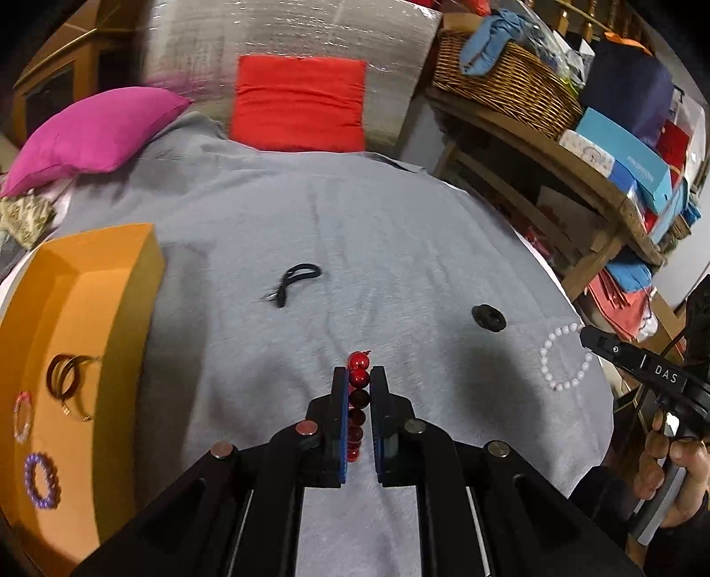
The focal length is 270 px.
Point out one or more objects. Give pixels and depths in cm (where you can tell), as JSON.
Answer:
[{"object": "grey blanket", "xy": [400, 249], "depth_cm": 36.6}, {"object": "red bead bracelet", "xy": [358, 377]}, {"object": "orange box", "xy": [89, 320]}]

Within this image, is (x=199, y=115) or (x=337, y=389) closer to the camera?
(x=337, y=389)

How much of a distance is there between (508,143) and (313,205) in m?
0.544

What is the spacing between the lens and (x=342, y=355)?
0.786ft

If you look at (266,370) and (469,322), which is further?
(469,322)

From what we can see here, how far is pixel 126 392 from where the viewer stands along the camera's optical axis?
0.150m

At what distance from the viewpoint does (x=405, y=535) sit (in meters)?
0.149

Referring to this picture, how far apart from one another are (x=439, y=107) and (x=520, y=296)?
78.7 centimetres

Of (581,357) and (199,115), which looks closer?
(581,357)

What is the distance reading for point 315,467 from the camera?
0.064 metres

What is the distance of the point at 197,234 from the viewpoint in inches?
11.93

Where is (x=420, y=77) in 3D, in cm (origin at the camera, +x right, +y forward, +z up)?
(23.4, 69.9, 80.9)

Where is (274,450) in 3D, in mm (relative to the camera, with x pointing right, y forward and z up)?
(-21, 64, -39)

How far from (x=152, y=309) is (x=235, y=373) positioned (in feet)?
0.384

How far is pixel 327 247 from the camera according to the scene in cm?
33.2

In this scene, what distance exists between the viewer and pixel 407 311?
0.956ft

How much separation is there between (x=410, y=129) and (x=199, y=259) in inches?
38.78

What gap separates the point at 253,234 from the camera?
0.323m
